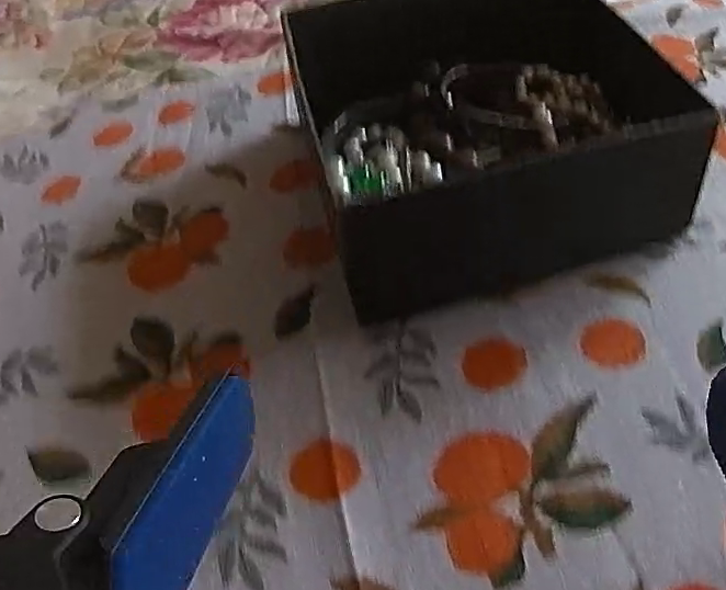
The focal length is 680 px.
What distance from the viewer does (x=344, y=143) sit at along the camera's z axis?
0.274 metres

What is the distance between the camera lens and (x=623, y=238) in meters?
0.219

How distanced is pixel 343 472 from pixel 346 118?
0.510 feet

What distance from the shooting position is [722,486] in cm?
16.9

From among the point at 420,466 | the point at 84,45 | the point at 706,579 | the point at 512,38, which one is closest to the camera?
the point at 706,579

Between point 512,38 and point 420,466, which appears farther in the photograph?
point 512,38

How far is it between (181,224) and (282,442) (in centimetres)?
11.0

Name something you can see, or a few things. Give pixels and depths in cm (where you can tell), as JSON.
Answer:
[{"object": "floral quilt", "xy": [134, 10], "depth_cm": 107.7}, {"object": "black open box", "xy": [501, 152]}]

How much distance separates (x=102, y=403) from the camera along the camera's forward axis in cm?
21.6

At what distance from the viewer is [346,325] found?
0.739 feet

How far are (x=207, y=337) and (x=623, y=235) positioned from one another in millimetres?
147

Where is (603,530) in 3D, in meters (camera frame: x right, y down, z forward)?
(0.062, 0.066, 0.168)

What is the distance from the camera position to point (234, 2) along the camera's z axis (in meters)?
1.039

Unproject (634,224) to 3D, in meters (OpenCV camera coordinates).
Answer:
(0.092, -0.023, 0.215)

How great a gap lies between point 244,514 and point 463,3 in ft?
0.719

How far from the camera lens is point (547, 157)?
0.601 feet

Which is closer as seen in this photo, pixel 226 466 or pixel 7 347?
pixel 226 466

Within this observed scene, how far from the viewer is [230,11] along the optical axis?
102.1cm
